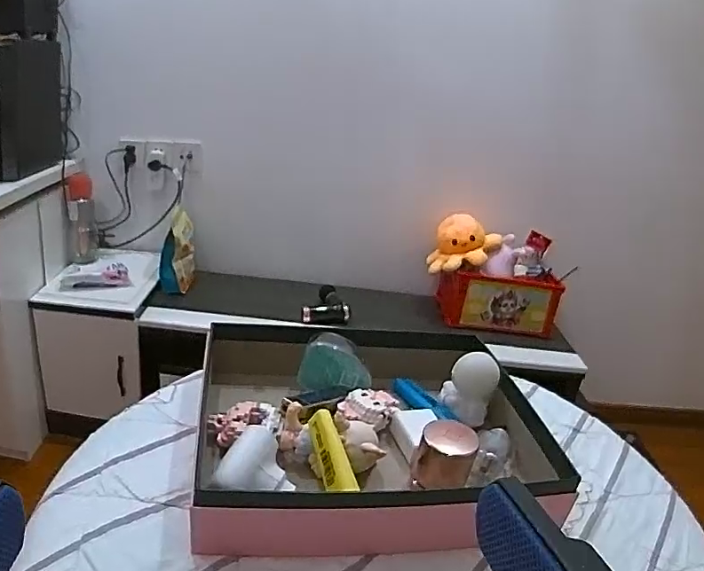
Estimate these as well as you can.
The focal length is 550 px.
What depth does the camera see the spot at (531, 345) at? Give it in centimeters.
I'd estimate 143.9cm.
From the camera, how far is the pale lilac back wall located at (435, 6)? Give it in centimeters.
About 137.8cm from the camera.
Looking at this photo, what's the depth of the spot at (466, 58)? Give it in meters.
Roughly 1.433m.
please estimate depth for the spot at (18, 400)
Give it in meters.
Roughly 1.182m from the viewpoint.
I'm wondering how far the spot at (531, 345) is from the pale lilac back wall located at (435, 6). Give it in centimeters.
Straight line: 95.7cm.
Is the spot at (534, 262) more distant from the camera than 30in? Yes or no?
Yes
